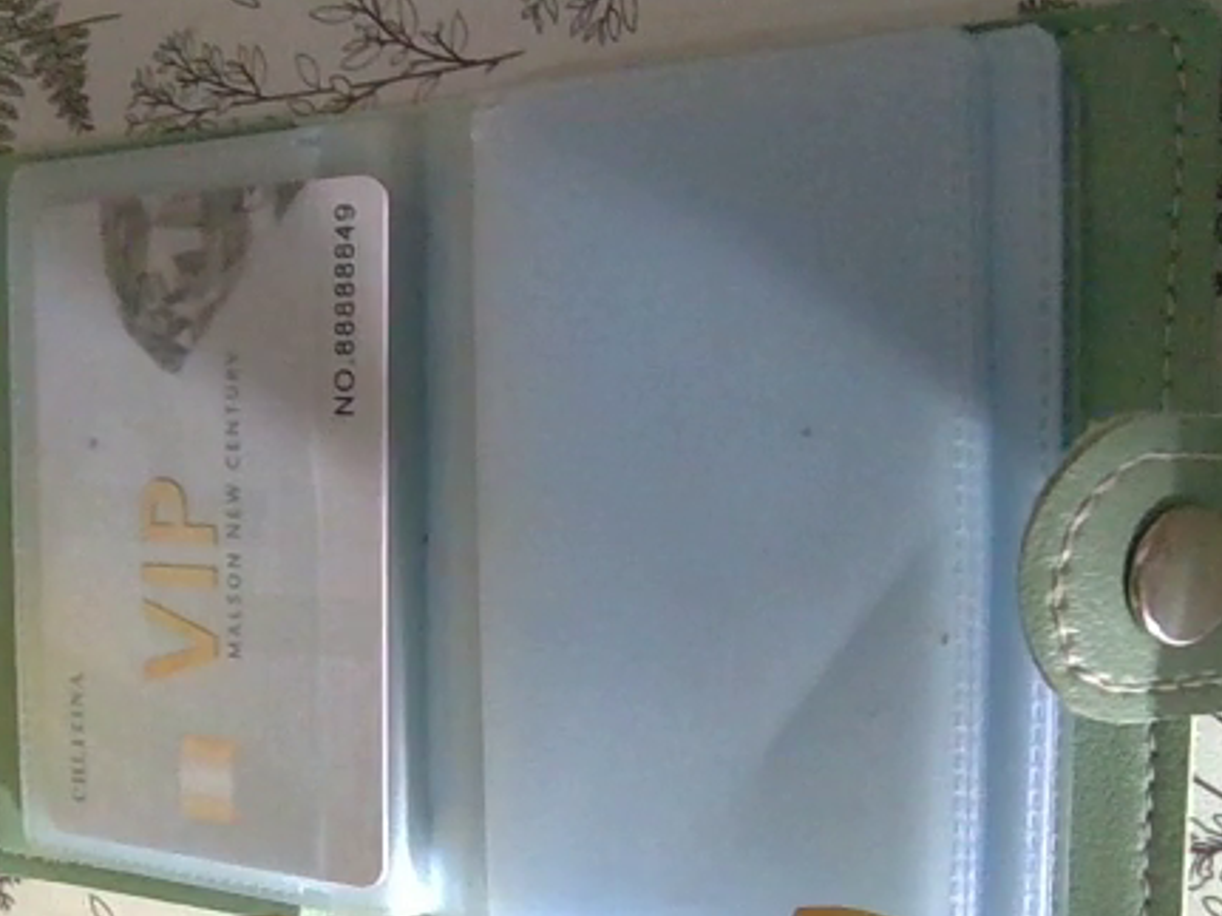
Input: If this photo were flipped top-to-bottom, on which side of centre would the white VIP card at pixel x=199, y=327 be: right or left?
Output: Left
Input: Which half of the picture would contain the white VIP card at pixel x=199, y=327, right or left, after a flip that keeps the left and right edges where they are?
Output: Left
